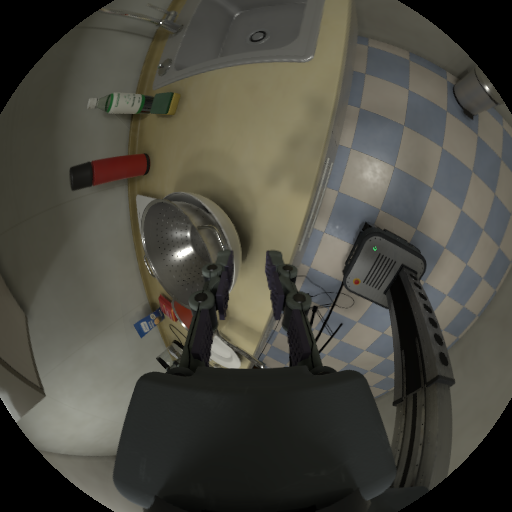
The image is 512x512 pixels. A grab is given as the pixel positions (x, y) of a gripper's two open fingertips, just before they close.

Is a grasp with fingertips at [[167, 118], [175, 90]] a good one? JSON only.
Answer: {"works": true}

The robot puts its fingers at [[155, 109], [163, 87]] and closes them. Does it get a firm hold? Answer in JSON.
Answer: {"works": false, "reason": "slips"}

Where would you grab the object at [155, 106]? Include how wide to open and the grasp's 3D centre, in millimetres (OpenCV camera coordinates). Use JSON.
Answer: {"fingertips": [[163, 117], [171, 90]], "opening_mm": 85, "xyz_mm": [-245, -419, 313]}

